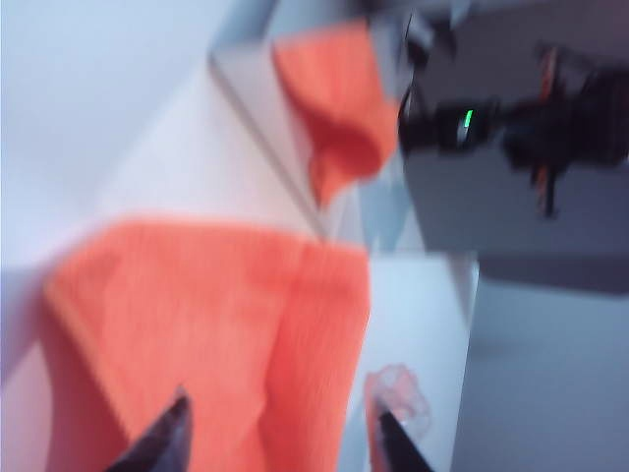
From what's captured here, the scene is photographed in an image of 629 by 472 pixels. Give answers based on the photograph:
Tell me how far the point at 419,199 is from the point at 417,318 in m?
0.173

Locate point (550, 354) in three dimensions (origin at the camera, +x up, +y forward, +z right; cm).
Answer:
(-33.5, 127.9, 65.0)

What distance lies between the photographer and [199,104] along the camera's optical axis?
0.218 metres

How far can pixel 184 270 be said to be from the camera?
20.9 centimetres

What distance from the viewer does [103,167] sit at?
17.3 centimetres

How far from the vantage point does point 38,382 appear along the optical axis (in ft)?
0.511

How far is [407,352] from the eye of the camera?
61.1 centimetres

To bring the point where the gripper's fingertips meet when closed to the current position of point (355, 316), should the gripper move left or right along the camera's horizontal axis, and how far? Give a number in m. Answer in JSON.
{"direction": "right", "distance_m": 0.028}

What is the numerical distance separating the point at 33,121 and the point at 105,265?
0.054 m

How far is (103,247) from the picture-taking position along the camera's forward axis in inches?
6.55

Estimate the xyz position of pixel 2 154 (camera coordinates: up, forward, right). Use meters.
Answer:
(0.026, 0.140, -0.101)

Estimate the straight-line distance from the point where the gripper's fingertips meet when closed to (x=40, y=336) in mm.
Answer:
107

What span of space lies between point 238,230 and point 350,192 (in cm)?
18.0

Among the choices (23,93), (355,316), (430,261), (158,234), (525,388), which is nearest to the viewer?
(23,93)

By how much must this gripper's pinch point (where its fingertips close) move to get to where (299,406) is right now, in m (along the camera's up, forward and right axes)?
(-0.061, 0.166, -0.004)

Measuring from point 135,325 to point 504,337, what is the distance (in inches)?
53.24

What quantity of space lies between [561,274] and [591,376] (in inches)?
16.73

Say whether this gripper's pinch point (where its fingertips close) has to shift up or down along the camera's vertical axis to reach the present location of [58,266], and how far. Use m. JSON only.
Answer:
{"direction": "up", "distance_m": 0.027}

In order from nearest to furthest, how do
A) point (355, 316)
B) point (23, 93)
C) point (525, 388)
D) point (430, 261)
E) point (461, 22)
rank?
point (23, 93) < point (355, 316) < point (461, 22) < point (430, 261) < point (525, 388)

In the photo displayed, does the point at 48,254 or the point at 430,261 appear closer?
the point at 48,254

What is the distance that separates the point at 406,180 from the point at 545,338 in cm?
94.2

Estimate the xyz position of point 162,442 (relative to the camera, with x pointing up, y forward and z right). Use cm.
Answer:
(-3.7, 8.2, -2.9)

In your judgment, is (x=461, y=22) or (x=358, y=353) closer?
(x=358, y=353)

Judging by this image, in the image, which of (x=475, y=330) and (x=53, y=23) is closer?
(x=53, y=23)

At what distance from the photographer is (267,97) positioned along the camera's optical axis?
0.268 meters

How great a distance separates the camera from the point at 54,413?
0.530ft

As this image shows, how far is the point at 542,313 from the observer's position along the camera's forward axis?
1.345 m
